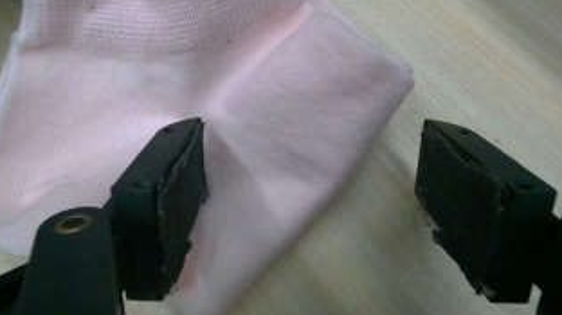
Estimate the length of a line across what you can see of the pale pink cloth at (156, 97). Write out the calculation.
True size ≈ 8.7 cm
Opposite edges: (13, 43), (350, 171)
Size in pixels = √((350 - 13)² + (171 - 43)²) = 360 px
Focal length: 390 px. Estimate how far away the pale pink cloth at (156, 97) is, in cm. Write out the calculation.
Depth = focal length × true size / size in pixels = 390 × 8.7 / 360 = 9.4 cm
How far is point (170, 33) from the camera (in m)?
0.097
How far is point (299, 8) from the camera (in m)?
0.102
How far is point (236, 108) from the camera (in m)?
0.097
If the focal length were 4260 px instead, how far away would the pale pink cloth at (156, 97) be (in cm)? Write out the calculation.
Depth = focal length × true size / size in pixels = 4260 × 8.7 / 360 = 103.0 cm
